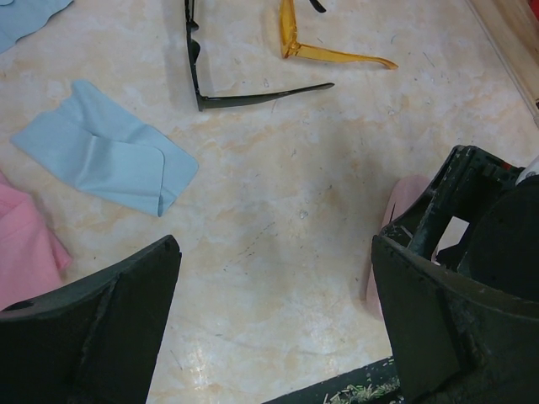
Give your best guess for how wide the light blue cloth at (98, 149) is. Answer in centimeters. Around 8.2 cm across.
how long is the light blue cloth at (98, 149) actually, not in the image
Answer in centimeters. around 13.4 cm
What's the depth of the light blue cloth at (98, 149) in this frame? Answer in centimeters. Close to 28.3 cm.
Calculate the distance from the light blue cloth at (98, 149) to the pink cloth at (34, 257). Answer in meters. Estimated: 0.099 m.
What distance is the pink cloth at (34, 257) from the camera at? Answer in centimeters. I'd say 24.8 cm.
